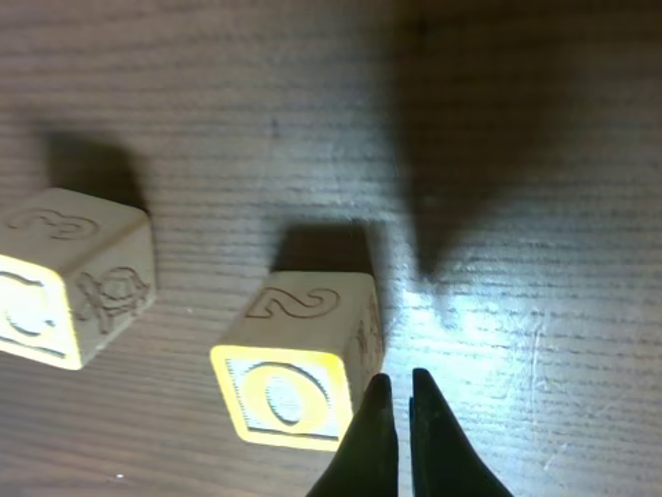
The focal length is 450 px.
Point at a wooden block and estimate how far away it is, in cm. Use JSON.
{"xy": [54, 285], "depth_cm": 9.4}
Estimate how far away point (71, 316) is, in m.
0.097
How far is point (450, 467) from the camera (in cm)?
5.9
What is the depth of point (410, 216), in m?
0.104
